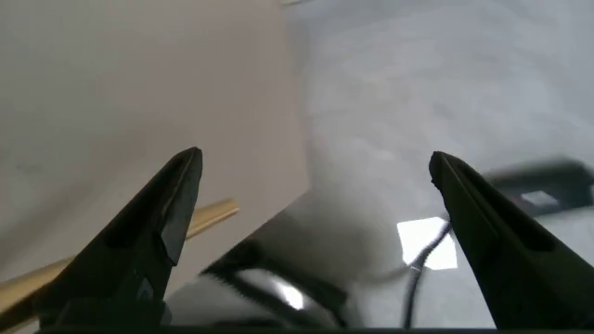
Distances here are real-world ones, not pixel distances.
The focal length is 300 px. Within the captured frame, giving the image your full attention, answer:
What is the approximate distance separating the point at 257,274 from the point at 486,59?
636 mm

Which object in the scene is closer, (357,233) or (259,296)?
(259,296)

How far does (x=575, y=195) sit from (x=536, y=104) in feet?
0.640

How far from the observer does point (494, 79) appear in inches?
25.07

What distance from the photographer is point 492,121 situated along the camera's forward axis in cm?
63.7

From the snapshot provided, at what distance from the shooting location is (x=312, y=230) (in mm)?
747

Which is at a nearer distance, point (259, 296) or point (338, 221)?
point (259, 296)

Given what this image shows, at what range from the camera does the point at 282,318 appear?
20.17 inches

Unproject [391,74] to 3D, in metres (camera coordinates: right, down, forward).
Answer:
(0.215, -0.204, 0.680)

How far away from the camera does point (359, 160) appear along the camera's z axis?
2.325 ft

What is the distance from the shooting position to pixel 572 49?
0.604 m

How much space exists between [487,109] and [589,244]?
33.5 cm

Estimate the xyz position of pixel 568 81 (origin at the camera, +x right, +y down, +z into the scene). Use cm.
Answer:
(54.4, -16.8, 60.0)

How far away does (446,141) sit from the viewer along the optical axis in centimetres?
66.0

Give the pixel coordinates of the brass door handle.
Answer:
[209, 216]

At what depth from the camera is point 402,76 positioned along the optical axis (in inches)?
26.56

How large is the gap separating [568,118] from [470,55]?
22.5 cm
